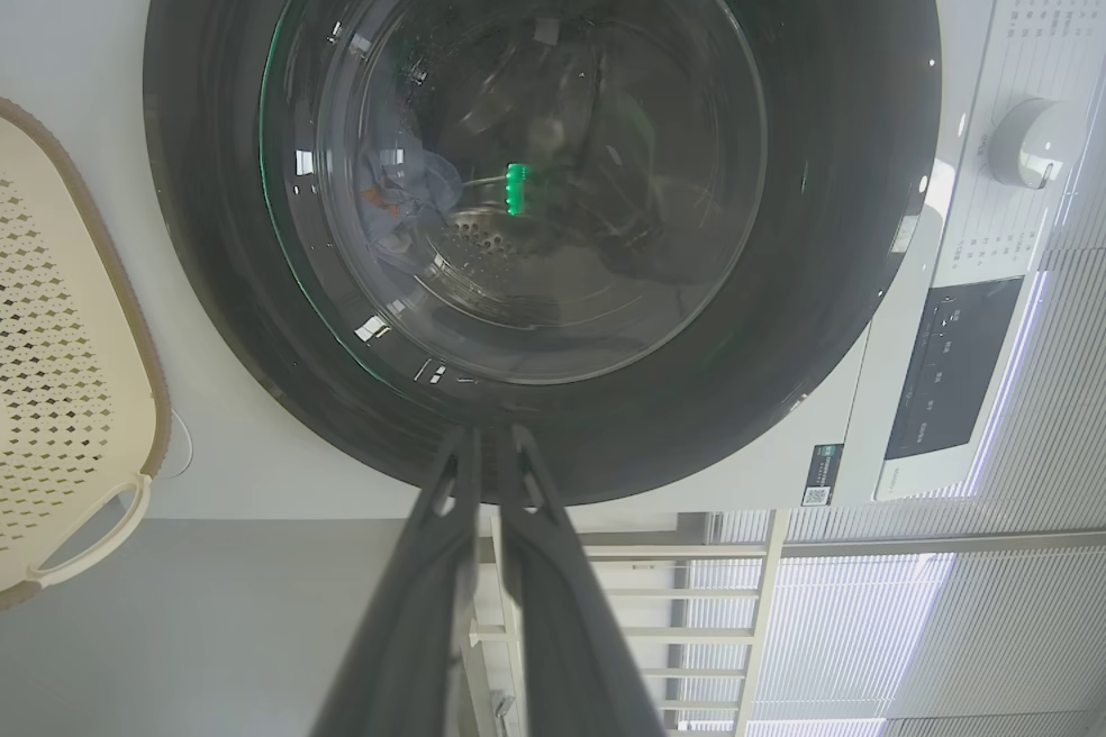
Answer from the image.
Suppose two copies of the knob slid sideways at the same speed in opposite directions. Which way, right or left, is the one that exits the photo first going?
right
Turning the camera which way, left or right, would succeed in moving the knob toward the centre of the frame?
right
